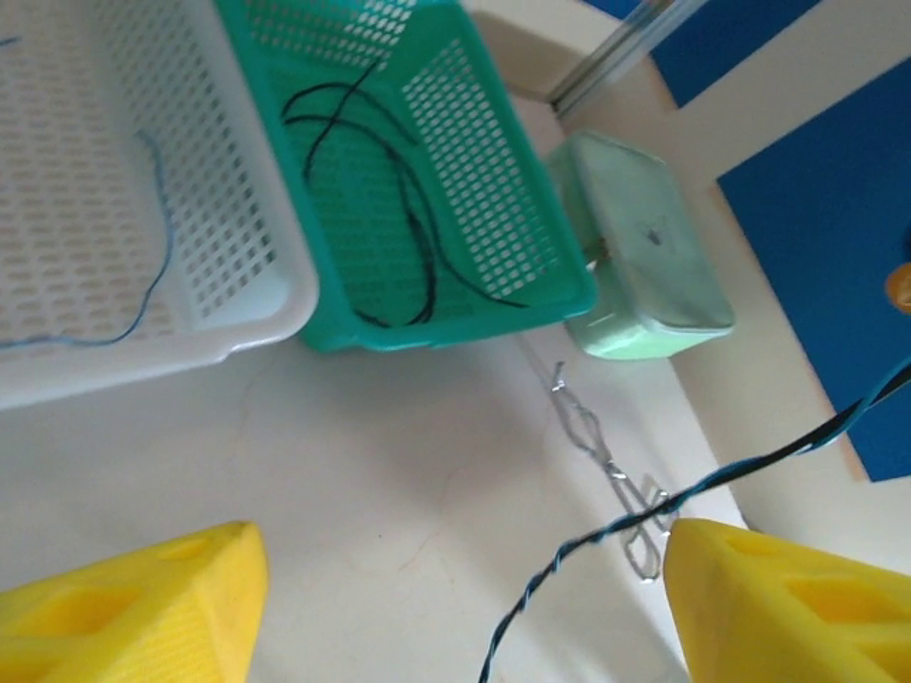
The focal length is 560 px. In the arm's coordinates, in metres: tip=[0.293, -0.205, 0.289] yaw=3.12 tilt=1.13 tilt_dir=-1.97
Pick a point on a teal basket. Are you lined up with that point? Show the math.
Teal basket: at (507, 245)
Going straight down, the gripper lands at: (136, 637)
Gap right in the picture ~ 0.216 m
Gap up in the picture ~ 0.329 m
Picture right, in the arm's axes = (cos(yaw), sin(yaw)) = (cos(3.12), sin(3.12)) = (-1.000, 0.022)
Picture up, in the arm's axes = (-sin(yaw), cos(yaw)) = (-0.022, -1.000)
Move = gap right * picture right + gap up * picture up = 0.216 * (-1.000, 0.022) + 0.329 * (-0.022, -1.000) = (-0.223, -0.324) m
Goal = tip + move = (0.293, -0.205) + (-0.223, -0.324) = (0.070, -0.529) m
Length of the move = sqrt((-0.223)**2 + (-0.324)**2) = 0.393 m
Lined up (within 0.02 m)? 0.393 >= 0.02, so no
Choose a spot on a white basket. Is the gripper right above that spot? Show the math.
White basket: at (96, 71)
Going straight down, the gripper lands at: (136, 637)
Gap right in the picture ~ -0.122 m
Gap up in the picture ~ 0.339 m
Picture right, in the arm's axes = (cos(yaw), sin(yaw)) = (cos(3.12), sin(3.12)) = (-1.000, 0.022)
Picture up, in the arm's axes = (-sin(yaw), cos(yaw)) = (-0.022, -1.000)
Move = gap right * picture right + gap up * picture up = -0.122 * (-1.000, 0.022) + 0.339 * (-0.022, -1.000) = (0.115, -0.342) m
Goal = tip + move = (0.293, -0.205) + (0.115, -0.342) = (0.408, -0.547) m
Length of the move = sqrt(0.115**2 + (-0.342)**2) = 0.361 m
Lined up (within 0.02 m)? 0.361 >= 0.02, so no
